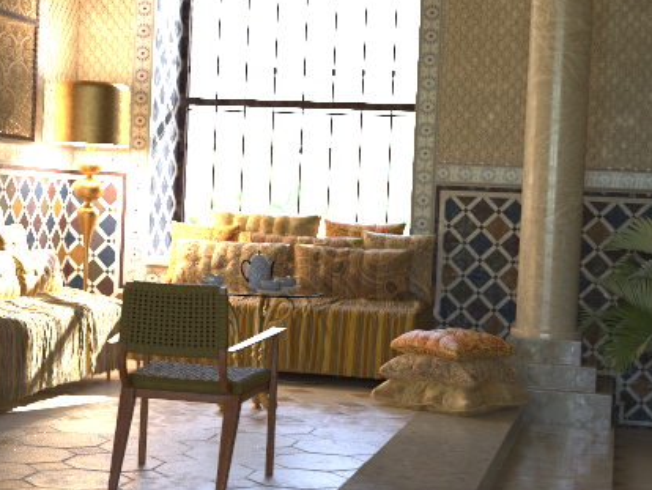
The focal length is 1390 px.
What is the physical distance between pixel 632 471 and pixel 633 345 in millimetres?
1029

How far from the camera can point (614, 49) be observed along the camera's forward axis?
45.0 ft

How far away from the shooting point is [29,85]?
13.8 meters

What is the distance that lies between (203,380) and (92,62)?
7.47 metres

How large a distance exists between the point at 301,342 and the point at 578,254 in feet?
8.95

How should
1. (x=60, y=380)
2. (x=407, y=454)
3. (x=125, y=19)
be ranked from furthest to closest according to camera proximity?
(x=125, y=19)
(x=60, y=380)
(x=407, y=454)

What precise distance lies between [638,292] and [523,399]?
1.41 metres

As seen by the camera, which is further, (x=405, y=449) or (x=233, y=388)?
(x=405, y=449)

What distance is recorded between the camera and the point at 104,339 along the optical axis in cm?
1236

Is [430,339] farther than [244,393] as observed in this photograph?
Yes

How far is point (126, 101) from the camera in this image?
45.7 feet

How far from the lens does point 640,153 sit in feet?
44.9

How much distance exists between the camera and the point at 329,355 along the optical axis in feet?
42.6

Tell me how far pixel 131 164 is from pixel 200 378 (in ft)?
22.8

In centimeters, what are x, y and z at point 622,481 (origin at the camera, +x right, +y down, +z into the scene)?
(233, 185, 1096)

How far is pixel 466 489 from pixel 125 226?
7.14 meters

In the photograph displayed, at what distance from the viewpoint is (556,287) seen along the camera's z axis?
511 inches

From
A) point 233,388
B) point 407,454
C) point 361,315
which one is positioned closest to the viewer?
point 233,388

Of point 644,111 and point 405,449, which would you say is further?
point 644,111

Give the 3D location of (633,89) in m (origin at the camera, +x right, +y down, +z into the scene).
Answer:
(3.01, -1.53, 13.68)

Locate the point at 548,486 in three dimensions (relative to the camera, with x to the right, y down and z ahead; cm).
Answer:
(155, 167, 969)

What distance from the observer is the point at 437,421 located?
11.2 m

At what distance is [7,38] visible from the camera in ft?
44.4
